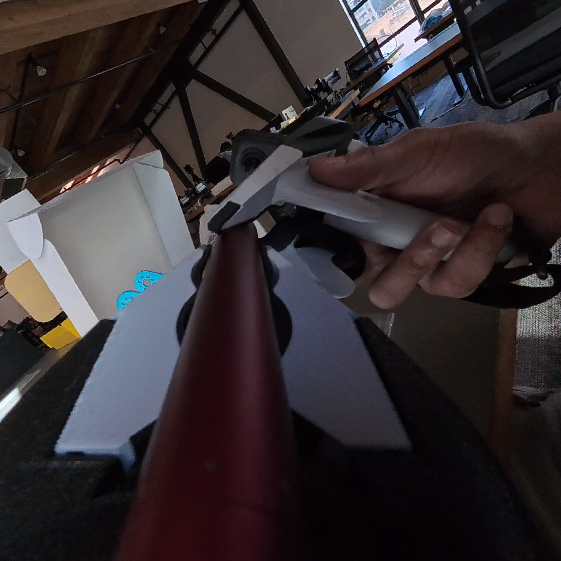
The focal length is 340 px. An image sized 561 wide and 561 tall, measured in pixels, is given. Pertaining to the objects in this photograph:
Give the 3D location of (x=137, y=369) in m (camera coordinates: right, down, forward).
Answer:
(-0.033, 0.021, 0.074)

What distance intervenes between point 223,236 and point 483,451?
98mm

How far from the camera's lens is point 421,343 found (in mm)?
309

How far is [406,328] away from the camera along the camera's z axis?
33.5 cm

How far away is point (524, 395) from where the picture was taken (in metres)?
0.403

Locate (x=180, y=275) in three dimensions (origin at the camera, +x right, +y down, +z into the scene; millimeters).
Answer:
(-34, -1, 109)

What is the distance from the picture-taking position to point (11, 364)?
5.629 ft

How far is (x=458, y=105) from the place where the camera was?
3630mm

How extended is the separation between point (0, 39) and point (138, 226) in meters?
3.105

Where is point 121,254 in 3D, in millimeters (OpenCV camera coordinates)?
(-347, -56, 686)

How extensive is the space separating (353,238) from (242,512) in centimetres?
17.9

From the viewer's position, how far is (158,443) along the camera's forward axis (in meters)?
0.051

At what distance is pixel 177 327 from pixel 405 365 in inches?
2.25

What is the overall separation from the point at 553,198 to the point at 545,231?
0.64 inches

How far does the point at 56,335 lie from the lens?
4.721 feet

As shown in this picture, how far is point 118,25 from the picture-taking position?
447.9cm

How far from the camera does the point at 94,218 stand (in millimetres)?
616
